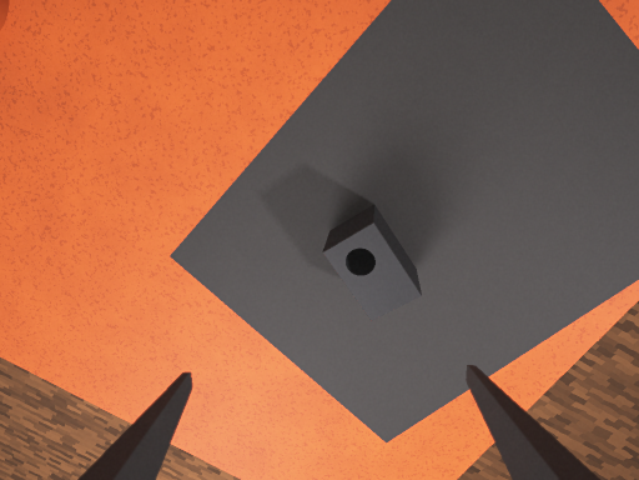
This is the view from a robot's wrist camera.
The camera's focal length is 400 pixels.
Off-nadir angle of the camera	22°
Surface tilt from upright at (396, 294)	90°
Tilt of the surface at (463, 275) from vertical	90°
